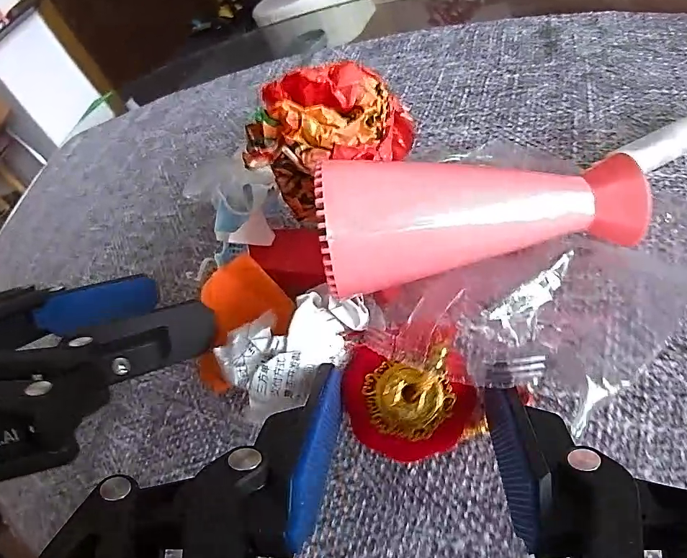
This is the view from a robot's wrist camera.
what is distance of the point at 364,40 to the camera
about 306 mm

Find the depth of the point at 353,215.
about 98 mm

The point at 172,456 — depth?
about 167 mm

Who is nearer to the camera, the point at 214,473 or the point at 480,304?
the point at 214,473

What's the distance to the point at 209,483 from the camera position?
about 73 mm

What is the true 3D distance from the point at 682,86 to the point at 209,483?
about 248 mm

